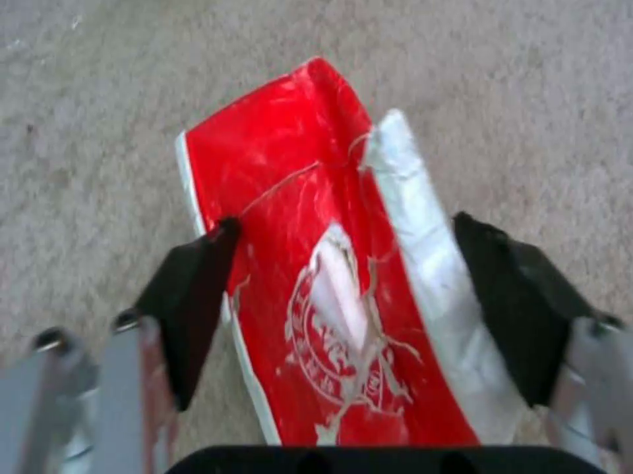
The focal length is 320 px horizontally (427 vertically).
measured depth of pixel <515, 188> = 143mm
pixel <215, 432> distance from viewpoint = 124mm
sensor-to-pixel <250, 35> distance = 171mm
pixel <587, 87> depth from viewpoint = 154mm
